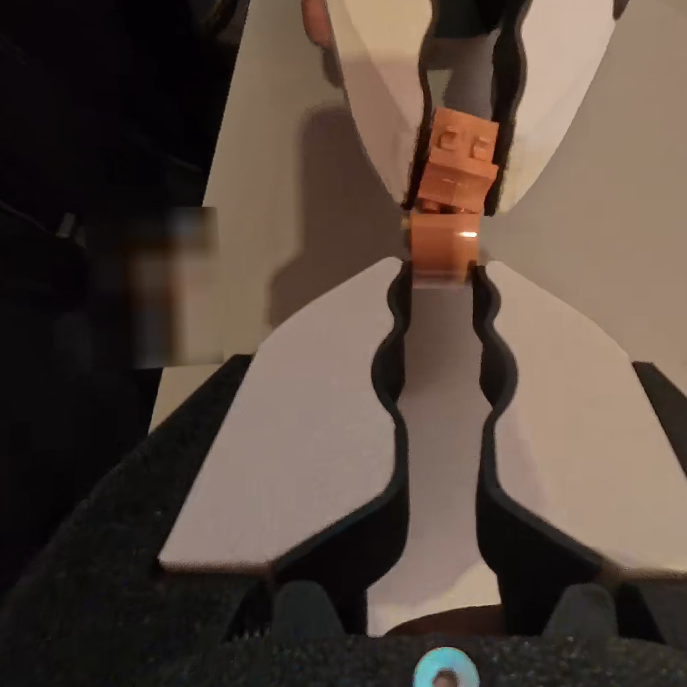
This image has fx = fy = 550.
The depth of point [575, 423] is 7.8 centimetres.
The depth of point [620, 227] is 22.4 centimetres.
The depth of point [252, 379] is 9.4 centimetres.
